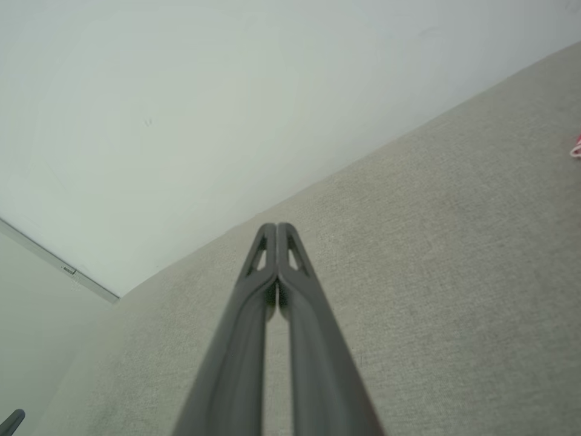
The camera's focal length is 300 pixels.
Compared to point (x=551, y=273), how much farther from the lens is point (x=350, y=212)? 17.4 cm
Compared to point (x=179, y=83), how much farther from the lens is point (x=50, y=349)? 30.7 cm
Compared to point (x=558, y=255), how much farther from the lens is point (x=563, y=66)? 14.0 cm
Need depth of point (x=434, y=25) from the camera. 50.8 cm
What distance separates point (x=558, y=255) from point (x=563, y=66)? 28.0 cm
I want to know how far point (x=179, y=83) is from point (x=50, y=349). 94.7 cm
